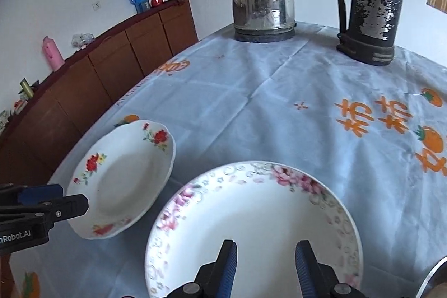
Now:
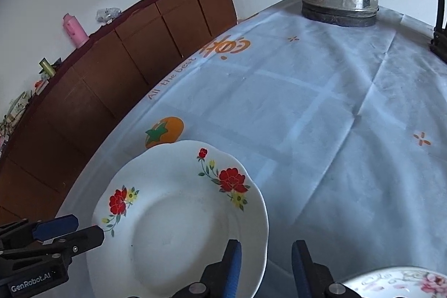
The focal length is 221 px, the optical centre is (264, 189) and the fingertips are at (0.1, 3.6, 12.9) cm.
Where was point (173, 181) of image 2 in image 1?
[128, 146]
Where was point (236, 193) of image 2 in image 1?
[161, 143]
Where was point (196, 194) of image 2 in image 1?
[140, 151]
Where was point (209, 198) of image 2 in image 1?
[147, 152]
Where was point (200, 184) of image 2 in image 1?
[143, 145]
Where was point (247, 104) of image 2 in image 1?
[179, 101]
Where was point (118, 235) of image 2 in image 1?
[90, 184]
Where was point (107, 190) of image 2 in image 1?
[85, 156]
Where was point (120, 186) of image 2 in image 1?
[94, 153]
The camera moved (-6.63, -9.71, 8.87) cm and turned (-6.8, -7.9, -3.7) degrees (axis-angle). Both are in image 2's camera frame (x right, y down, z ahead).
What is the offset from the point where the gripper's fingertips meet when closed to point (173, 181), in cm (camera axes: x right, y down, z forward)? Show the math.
Same point in image 1: (128, 146)
Lens distortion: too large to triangulate
Depth ≈ 19.3 cm
Right of the camera ≈ -8.5 cm
Down from the camera ≈ -0.8 cm
From the fingertips = (right, down, depth) - fingertips = (-8.5, -0.8, 19.3) - (0.1, 3.6, 12.9) = (-8.6, -4.4, 6.4) cm
Between the fingers? no
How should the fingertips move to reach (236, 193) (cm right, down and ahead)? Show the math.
Same point in image 1: (161, 143)
Lens distortion: too large to triangulate
Depth ≈ 16.6 cm
Right of the camera = (x - centre x) · depth / focal length = (236 - 264) · 16.6 / 221 = -2.1 cm
Down from the camera = (y - centre y) · depth / focal length = (193 - 189) · 16.6 / 221 = 0.3 cm
From the fingertips = (right, down, depth) - fingertips = (-2.1, 0.3, 16.6) - (0.1, 3.6, 12.9) = (-2.2, -3.3, 3.7) cm
Between the fingers? no
